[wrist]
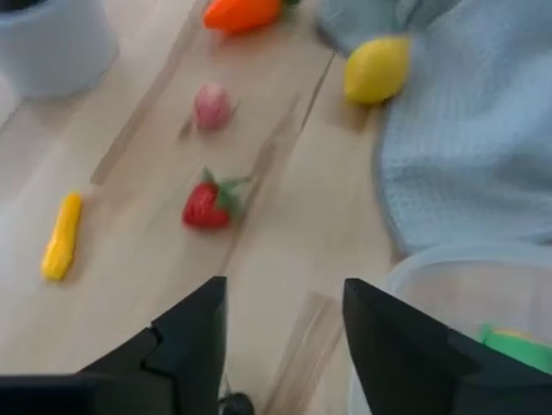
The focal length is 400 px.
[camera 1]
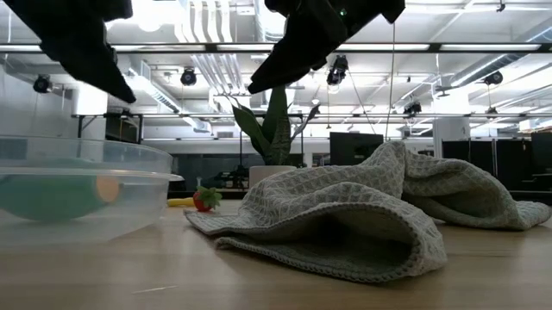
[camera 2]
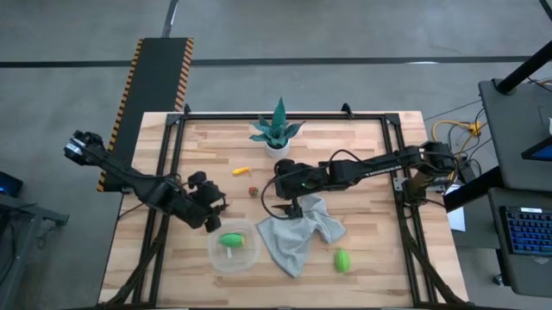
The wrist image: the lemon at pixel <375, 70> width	48 mm
